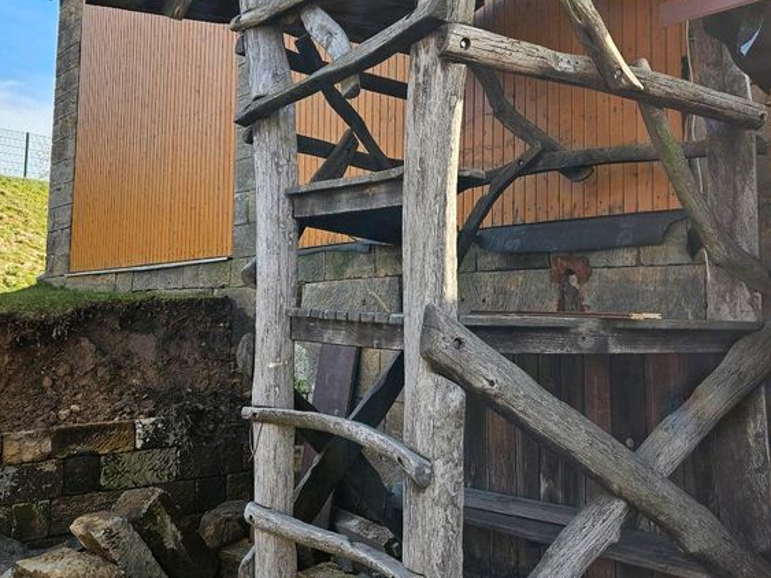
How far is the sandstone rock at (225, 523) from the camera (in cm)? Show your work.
Endpoints: (221, 503), (221, 549)
Actual span ≈ 28.2 cm
Span in the image = 549 − 503 = 46 px
Focal length ≈ 900 px
Depth = focal length × actual span ÷ span in the image = 900 × 28.2 ÷ 46 = 551.7 cm
